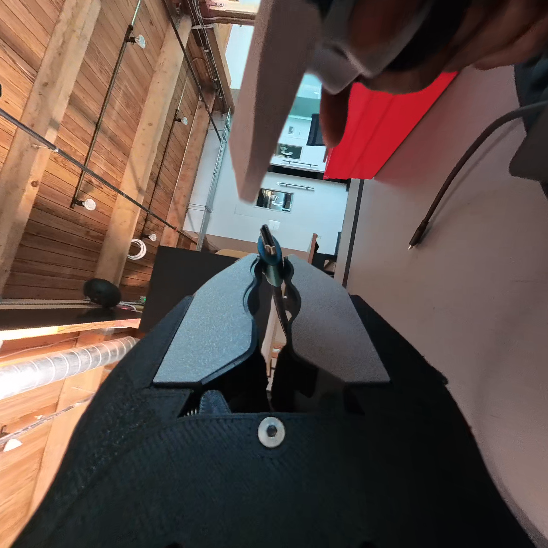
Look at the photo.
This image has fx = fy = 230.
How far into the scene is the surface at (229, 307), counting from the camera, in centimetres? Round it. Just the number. 9
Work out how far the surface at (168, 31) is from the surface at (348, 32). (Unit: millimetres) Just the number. 5338
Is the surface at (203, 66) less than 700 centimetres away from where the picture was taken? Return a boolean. true
